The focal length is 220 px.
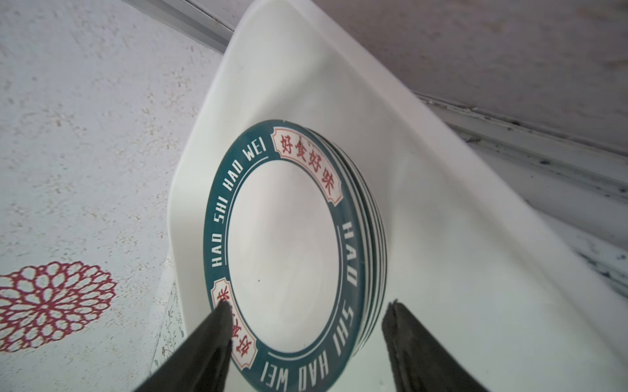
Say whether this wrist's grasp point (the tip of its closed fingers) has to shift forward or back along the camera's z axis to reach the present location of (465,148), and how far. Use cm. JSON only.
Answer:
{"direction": "back", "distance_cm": 2.7}

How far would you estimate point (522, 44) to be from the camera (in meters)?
0.087

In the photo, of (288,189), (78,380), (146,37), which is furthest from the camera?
(78,380)

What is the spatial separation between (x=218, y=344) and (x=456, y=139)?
0.353 ft

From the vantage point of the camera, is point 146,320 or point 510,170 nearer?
point 510,170

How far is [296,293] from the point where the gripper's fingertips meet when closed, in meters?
0.077

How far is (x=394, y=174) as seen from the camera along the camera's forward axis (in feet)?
0.497

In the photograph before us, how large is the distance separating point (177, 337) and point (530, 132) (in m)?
0.555

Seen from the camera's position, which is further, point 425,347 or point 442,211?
point 442,211

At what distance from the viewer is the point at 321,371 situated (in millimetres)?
125

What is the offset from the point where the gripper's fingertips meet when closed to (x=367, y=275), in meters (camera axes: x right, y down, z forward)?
(0.029, -0.010, 0.019)

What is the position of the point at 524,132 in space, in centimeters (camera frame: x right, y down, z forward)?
(14.5, -3.8, 14.9)

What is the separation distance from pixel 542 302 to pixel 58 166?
1.597 ft

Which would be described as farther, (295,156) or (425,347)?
(295,156)

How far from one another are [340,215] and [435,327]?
0.087 m

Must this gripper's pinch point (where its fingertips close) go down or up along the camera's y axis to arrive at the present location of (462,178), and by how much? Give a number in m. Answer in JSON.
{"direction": "up", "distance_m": 0.055}

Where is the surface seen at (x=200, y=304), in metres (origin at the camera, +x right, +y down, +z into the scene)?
(-0.111, 0.105, 0.219)

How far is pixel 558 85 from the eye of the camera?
9.9cm

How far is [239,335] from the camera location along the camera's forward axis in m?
0.187

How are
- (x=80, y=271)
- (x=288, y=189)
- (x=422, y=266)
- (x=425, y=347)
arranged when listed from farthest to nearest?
(x=80, y=271)
(x=288, y=189)
(x=422, y=266)
(x=425, y=347)

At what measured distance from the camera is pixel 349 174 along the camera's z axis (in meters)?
0.129

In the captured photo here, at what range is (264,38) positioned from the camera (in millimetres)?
169

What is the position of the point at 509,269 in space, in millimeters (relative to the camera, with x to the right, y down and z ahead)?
(98, 36, 109)

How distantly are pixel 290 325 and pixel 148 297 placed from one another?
18.71 inches

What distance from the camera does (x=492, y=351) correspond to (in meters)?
0.115

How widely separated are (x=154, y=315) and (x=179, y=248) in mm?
386

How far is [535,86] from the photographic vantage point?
10.6 cm
